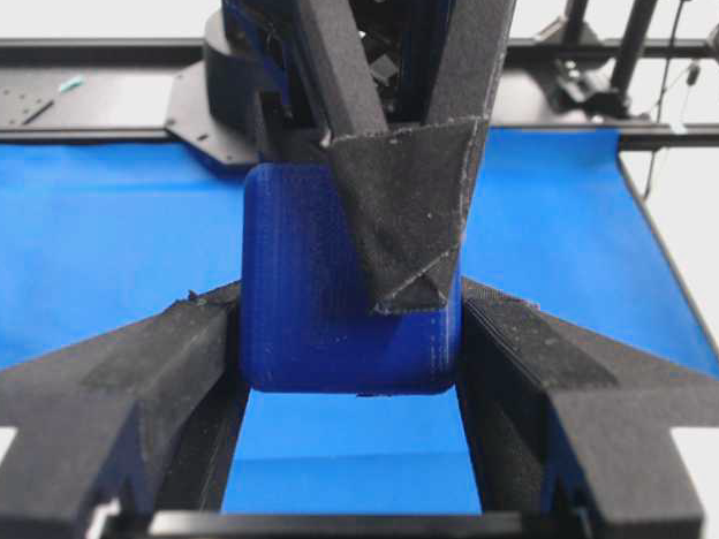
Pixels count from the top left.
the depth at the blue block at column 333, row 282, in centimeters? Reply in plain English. I'd estimate 13 cm.
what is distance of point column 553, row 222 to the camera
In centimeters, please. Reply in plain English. The depth is 62 cm.
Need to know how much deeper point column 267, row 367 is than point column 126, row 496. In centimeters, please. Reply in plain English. It's 4 cm deeper.
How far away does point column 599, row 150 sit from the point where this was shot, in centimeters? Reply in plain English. Roughly 69 cm from the viewpoint.
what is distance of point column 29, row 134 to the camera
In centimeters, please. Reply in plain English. It's roughly 65 cm from the lens.
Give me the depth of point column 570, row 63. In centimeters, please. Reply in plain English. Somewhere near 77 cm.
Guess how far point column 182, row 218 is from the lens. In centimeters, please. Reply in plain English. Its depth is about 60 cm.
